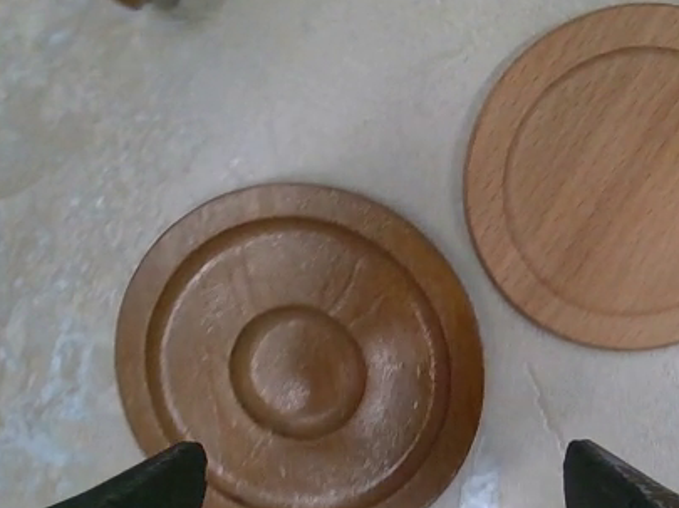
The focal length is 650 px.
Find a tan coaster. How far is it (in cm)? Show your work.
Position in the image: (636, 183)
Opposite edges: (637, 5), (637, 347)
Apparent span = 347 − 5 = 342 px
Real span ≈ 8.8 cm
Depth = focal length × real span ÷ apparent span = 650 × 8.8 ÷ 342 = 16.7 cm
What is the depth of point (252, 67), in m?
0.18
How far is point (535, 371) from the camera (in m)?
0.19
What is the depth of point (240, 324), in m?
0.19
